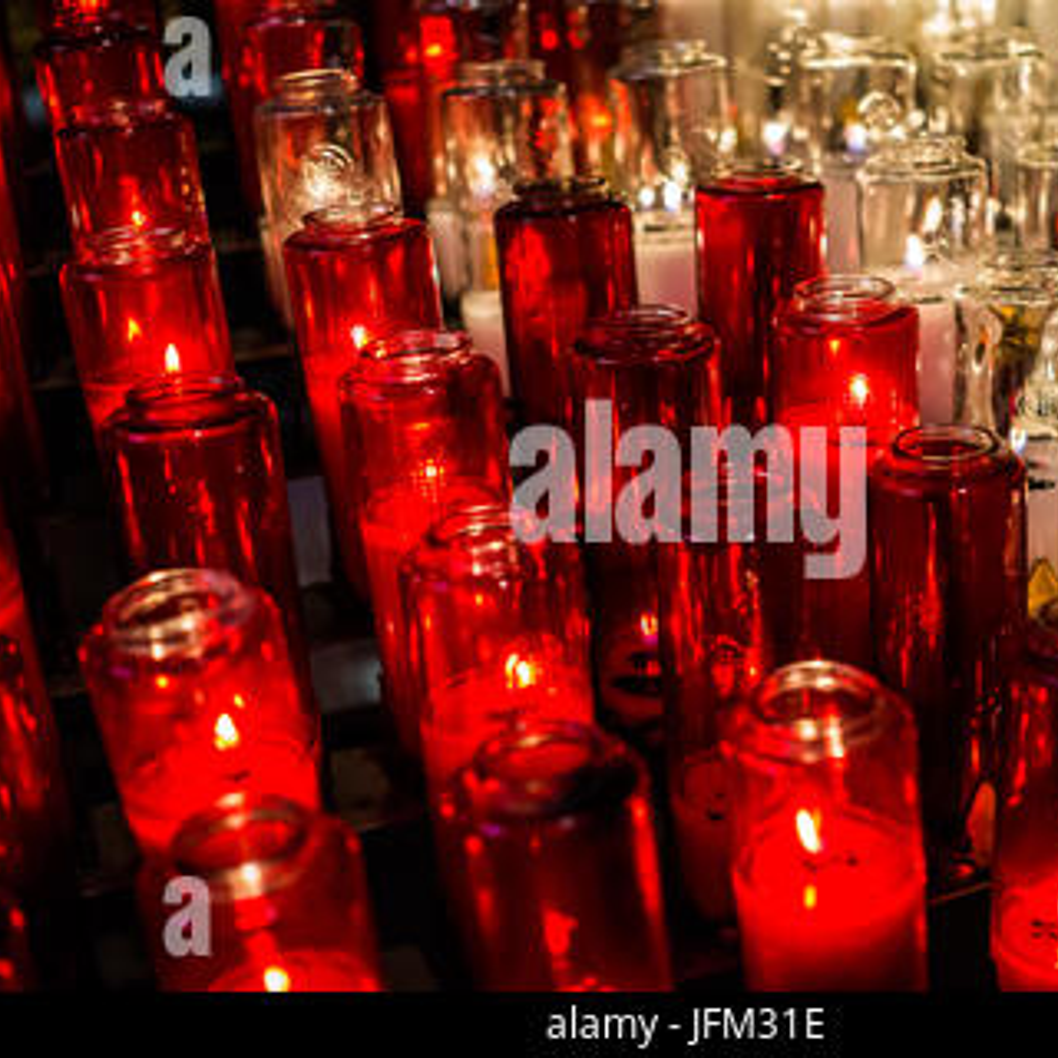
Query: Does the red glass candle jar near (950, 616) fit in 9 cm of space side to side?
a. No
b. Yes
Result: b
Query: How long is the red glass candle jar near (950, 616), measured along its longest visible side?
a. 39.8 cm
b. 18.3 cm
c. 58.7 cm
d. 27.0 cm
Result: b
